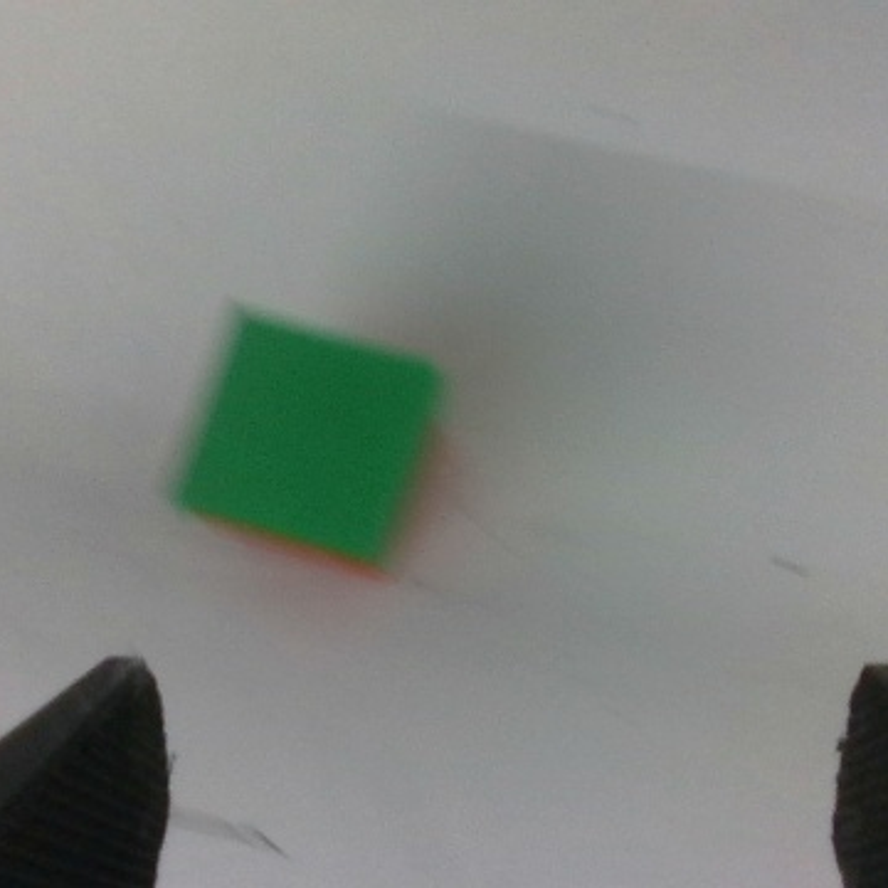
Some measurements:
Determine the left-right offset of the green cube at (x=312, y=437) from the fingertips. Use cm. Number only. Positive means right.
-3.8
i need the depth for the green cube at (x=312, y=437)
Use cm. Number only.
25.7
